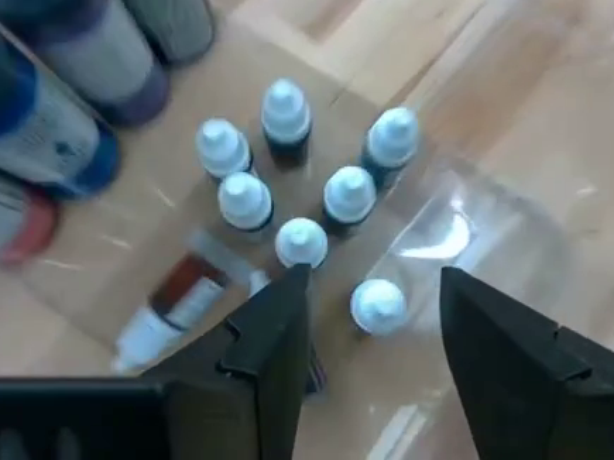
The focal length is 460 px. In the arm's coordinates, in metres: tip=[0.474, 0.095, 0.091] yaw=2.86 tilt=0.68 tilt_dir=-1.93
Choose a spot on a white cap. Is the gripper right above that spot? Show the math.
White cap: at (377, 298)
Going straight down, the gripper lands at: (369, 306)
Offset right in the image: about 0.003 m
Offset up in the image: about 0.002 m
Image right, in the arm's axes = (cos(yaw), sin(yaw)) = (cos(2.86), sin(2.86)) = (-0.961, 0.278)
Image up, in the arm's axes = (-sin(yaw), cos(yaw)) = (-0.278, -0.961)
Move = offset right * image right + offset up * image up = 0.003 * (-0.961, 0.278) + 0.002 * (-0.278, -0.961) = (-0.003, -0.001) m
Goal = tip + move = (0.474, 0.095) + (-0.003, -0.001) = (0.471, 0.094) m
Length of the move = sqrt((-0.003)^2 + (-0.001)^2) = 0.003 m
Lined up (within 0.02 m)? 0.003 < 0.02, so yes
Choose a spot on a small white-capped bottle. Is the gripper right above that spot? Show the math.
Small white-capped bottle: at (349, 191)
Going straight down, the gripper lands at: (369, 306)
Offset right in the image: about -0.006 m
Offset up in the image: about 0.036 m
Image right, in the arm's axes = (cos(yaw), sin(yaw)) = (cos(2.86), sin(2.86)) = (-0.961, 0.278)
Image up, in the arm's axes = (-sin(yaw), cos(yaw)) = (-0.278, -0.961)
Move = offset right * image right + offset up * image up = -0.006 * (-0.961, 0.278) + 0.036 * (-0.278, -0.961) = (-0.004, -0.036) m
Goal = tip + move = (0.474, 0.095) + (-0.004, -0.036) = (0.470, 0.059) m
Length of the move = sqrt((-0.004)^2 + (-0.036)^2) = 0.036 m
Lined up (within 0.02 m)? 0.036 >= 0.02, so no
